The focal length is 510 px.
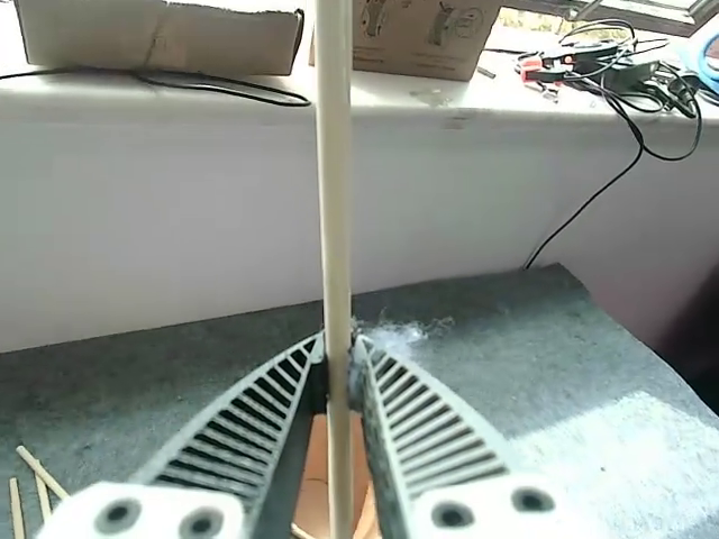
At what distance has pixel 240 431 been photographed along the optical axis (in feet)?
0.32

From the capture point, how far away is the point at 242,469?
8.9cm

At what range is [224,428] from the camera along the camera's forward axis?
0.322 feet

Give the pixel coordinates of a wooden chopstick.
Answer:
[335, 168]

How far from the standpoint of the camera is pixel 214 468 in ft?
0.29

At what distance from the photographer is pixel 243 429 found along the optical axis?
0.10m
